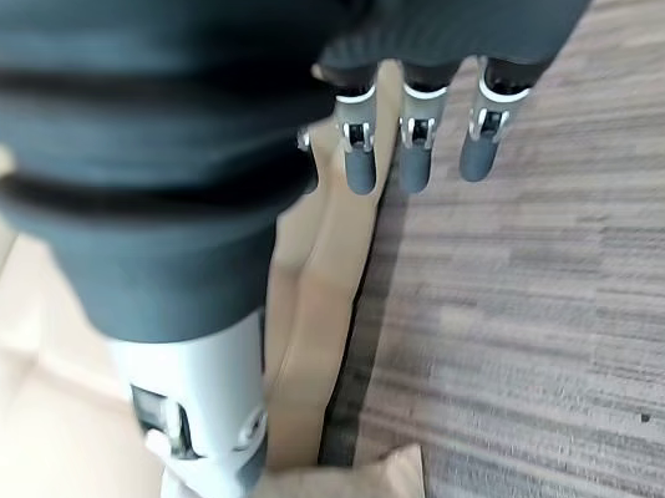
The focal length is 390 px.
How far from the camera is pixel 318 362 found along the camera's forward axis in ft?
2.038

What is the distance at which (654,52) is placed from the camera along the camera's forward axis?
2.077 feet

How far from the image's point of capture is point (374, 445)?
661 mm

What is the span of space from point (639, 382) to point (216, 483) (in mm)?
632

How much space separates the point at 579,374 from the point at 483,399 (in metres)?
0.139

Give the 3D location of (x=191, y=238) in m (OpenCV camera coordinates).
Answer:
(-0.016, -0.001, 0.045)

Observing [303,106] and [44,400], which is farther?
[44,400]

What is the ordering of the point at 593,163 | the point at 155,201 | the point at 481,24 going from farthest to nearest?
the point at 593,163 → the point at 481,24 → the point at 155,201

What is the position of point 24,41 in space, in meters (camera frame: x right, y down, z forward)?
(-0.030, -0.020, 0.039)

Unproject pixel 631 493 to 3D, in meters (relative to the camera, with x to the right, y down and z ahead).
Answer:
(0.379, 0.310, 0.474)

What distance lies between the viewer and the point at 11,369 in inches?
23.40

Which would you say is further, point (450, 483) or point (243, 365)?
point (450, 483)

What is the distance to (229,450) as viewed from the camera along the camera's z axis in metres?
0.065

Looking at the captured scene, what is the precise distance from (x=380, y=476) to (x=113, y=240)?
2.010 feet

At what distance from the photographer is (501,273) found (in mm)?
649

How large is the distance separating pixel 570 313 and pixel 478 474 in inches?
10.92

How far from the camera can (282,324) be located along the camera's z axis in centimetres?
54.5

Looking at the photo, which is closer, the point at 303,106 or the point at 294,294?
the point at 303,106

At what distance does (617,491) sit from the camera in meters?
0.482

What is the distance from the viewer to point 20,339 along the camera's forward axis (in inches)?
24.06

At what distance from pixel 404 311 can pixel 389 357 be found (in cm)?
8.8

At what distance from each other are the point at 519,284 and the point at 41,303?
0.750 meters

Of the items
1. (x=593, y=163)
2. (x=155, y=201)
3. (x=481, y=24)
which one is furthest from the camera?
(x=593, y=163)
